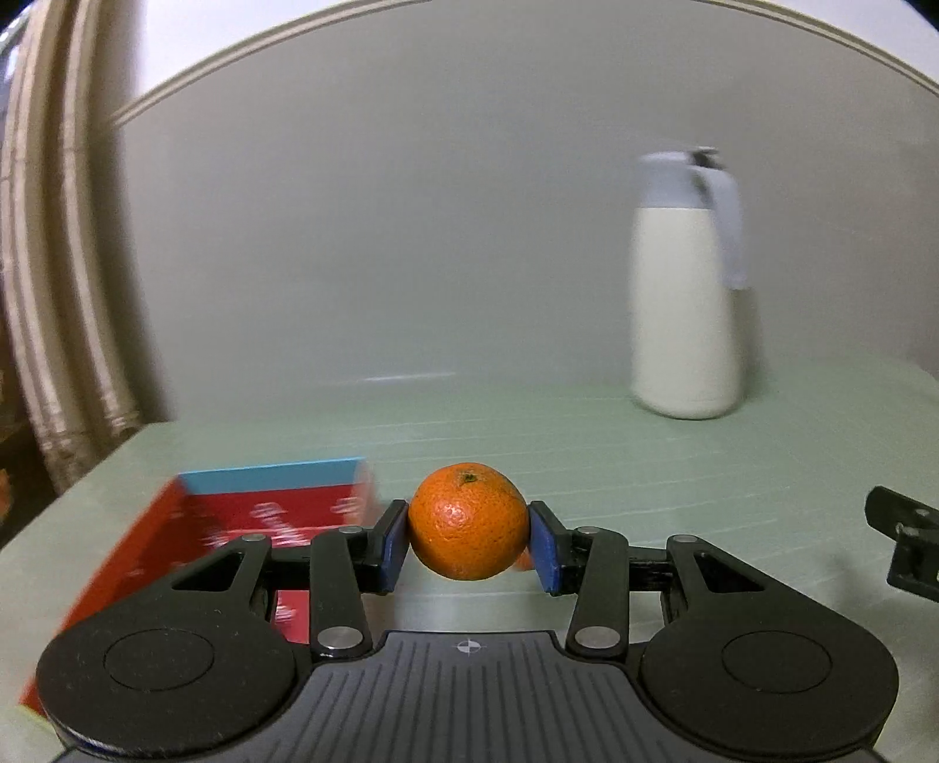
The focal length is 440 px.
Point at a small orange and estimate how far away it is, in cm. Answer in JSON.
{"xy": [468, 517], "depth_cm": 12.8}
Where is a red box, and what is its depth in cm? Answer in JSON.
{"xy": [285, 502], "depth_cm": 31.1}
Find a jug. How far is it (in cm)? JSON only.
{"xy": [686, 263], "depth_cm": 35.4}
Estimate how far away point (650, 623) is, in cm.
20.1
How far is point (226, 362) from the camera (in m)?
0.592
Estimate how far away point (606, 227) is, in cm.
47.3
